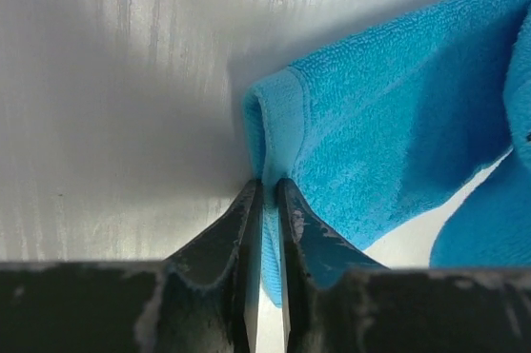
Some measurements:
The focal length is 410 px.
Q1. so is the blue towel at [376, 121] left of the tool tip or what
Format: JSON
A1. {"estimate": false}

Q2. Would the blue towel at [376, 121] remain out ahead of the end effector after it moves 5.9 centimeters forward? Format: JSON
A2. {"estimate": false}

